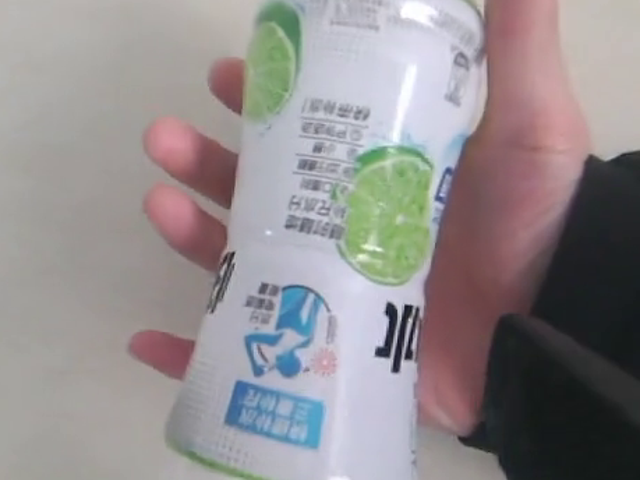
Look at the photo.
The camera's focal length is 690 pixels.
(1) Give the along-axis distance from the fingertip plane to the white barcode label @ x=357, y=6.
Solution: 51 millimeters.
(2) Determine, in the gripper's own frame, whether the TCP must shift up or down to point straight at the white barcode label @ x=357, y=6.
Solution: Up.
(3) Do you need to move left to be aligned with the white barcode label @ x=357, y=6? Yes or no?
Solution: no
